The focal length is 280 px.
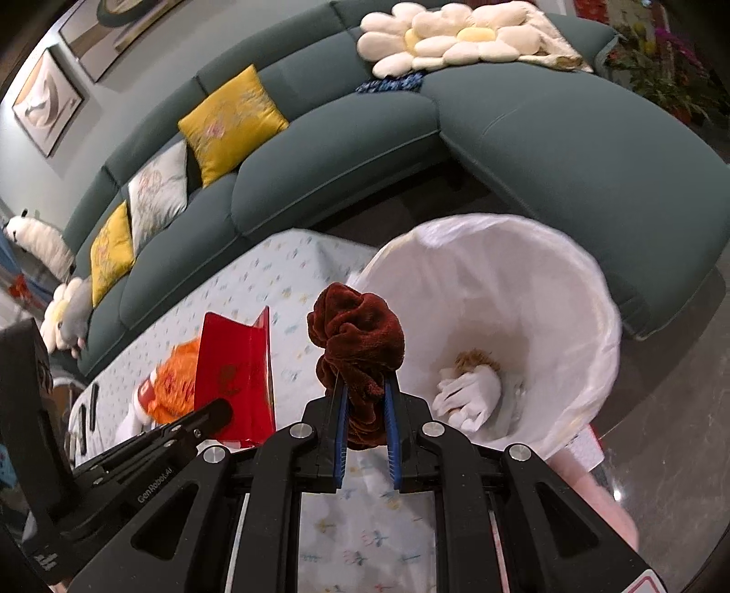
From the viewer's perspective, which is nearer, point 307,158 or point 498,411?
point 498,411

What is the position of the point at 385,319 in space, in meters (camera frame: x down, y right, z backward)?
(0.005, 0.007, -0.108)

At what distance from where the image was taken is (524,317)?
33.3 cm

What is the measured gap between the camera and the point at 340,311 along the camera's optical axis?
0.108m

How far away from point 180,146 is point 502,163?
49.62 inches

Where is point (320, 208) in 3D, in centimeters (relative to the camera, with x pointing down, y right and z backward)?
(-29.1, -13.9, -79.6)

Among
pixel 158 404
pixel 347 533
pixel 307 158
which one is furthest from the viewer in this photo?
pixel 307 158

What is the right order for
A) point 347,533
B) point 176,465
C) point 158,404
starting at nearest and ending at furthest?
point 176,465, point 347,533, point 158,404

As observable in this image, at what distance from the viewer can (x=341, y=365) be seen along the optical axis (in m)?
0.102

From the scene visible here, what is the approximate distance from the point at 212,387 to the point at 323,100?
1195mm

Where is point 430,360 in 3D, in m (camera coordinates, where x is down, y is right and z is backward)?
(0.079, 0.095, -0.410)

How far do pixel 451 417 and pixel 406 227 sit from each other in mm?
742

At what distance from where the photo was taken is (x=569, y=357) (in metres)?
0.235

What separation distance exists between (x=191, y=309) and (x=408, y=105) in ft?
2.531

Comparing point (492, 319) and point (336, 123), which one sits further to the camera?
point (336, 123)

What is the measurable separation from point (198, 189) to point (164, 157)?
10.40 inches

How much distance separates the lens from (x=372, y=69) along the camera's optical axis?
0.888 metres

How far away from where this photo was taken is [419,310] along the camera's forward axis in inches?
14.33

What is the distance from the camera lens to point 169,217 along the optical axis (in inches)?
34.98

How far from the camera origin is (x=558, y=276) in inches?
9.25

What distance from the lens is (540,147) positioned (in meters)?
0.393

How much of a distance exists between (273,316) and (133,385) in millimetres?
409
